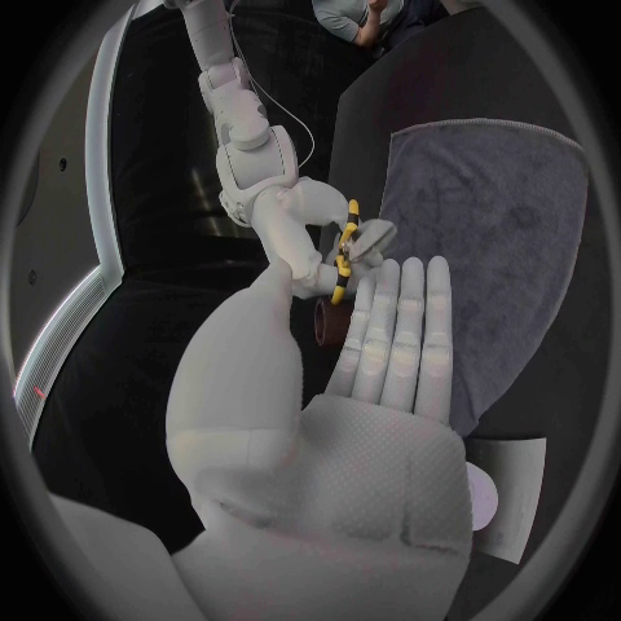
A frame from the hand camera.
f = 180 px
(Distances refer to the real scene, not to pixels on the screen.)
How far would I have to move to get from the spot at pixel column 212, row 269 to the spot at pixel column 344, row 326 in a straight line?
About 135.6cm, straight-line.
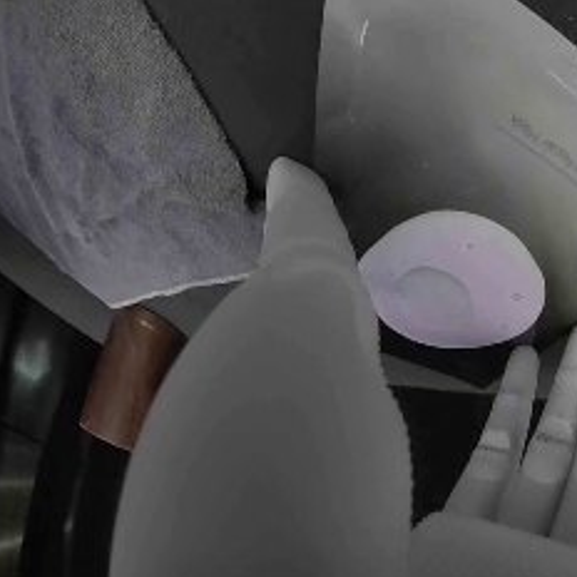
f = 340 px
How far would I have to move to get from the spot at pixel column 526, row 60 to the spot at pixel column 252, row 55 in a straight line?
About 7.5cm, straight-line.
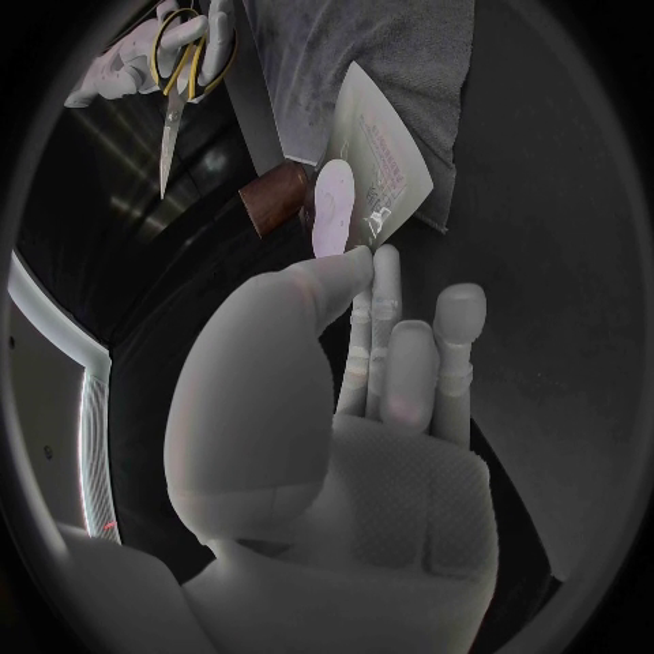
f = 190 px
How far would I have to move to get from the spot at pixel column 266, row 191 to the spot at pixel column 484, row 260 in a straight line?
About 30.4cm, straight-line.
